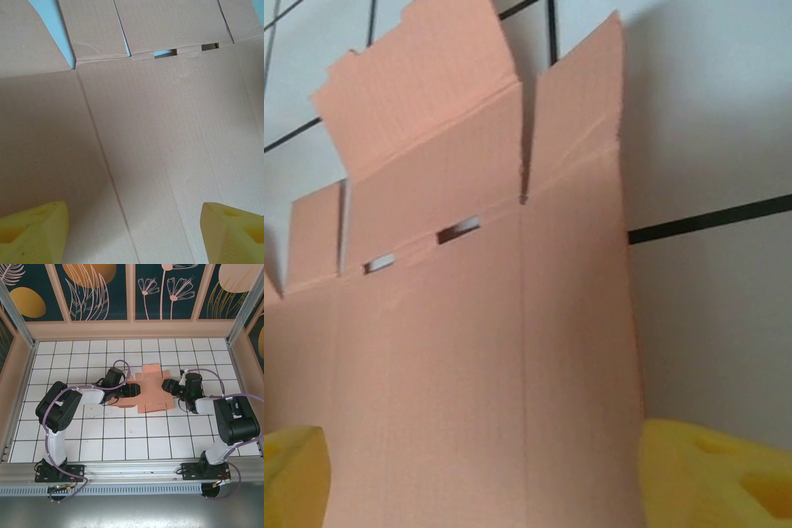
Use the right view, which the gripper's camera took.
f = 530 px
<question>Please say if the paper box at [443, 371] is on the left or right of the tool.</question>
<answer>left</answer>
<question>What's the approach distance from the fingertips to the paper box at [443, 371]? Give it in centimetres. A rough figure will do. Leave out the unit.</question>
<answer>7</answer>
